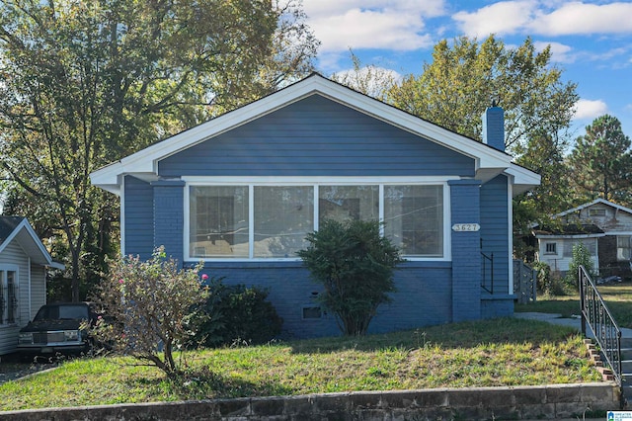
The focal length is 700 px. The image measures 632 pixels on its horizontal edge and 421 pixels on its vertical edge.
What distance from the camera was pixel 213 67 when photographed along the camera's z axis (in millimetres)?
28000

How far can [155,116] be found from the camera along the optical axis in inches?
1109

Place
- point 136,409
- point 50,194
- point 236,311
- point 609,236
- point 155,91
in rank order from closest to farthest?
1. point 136,409
2. point 236,311
3. point 50,194
4. point 155,91
5. point 609,236

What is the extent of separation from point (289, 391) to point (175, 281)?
2.00 meters

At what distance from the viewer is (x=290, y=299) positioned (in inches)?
545

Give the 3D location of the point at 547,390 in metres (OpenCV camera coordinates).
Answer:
(2.75, 2.14, 8.32)

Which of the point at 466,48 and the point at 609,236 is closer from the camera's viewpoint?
the point at 466,48

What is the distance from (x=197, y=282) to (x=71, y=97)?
15322 mm

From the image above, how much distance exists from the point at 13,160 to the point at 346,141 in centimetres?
1457

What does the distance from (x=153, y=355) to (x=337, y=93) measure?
6.67 metres

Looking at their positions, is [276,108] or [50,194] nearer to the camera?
[276,108]

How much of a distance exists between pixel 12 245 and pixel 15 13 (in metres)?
8.51

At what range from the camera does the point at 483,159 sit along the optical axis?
13328mm

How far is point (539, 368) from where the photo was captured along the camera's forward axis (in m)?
9.10

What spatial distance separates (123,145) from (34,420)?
17.0 m

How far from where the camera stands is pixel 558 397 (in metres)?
8.34

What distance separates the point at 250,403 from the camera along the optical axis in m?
8.27

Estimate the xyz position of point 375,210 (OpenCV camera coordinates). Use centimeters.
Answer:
(119, -1, 1398)

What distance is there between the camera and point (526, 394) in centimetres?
834

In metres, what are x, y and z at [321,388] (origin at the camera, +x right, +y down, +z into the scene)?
(0.07, 2.20, 8.66)

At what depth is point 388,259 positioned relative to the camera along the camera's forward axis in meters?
12.3

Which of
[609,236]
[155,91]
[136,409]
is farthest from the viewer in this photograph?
[609,236]

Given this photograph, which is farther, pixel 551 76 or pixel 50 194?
pixel 551 76
